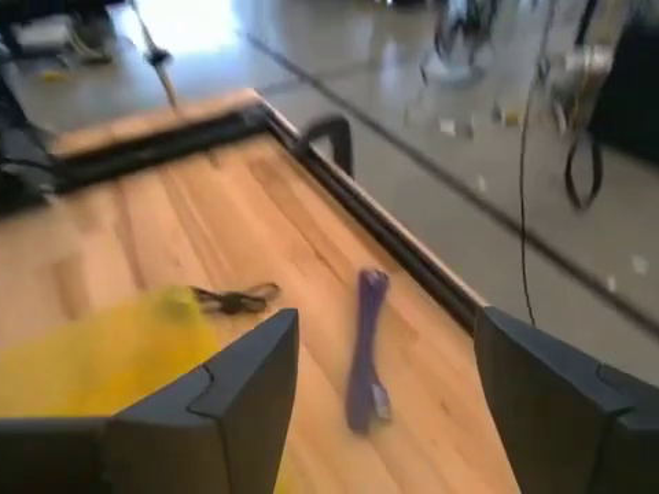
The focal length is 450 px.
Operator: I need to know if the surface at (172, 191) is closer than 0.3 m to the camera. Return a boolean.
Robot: false
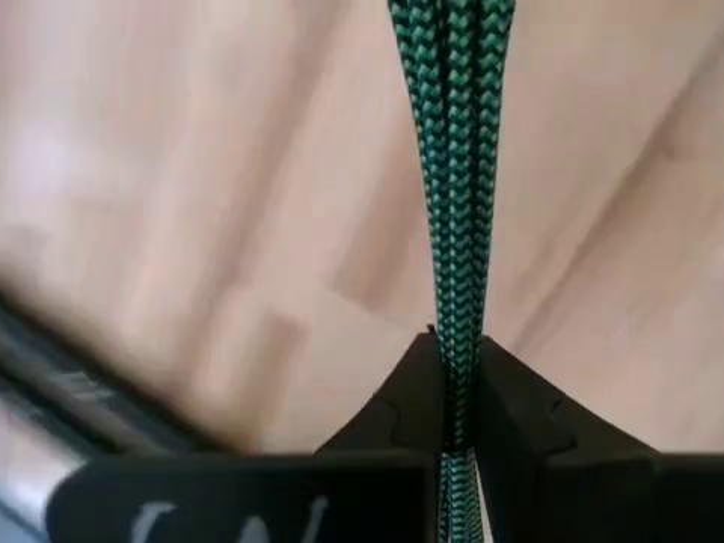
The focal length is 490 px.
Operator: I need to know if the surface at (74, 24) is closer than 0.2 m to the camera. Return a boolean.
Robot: false
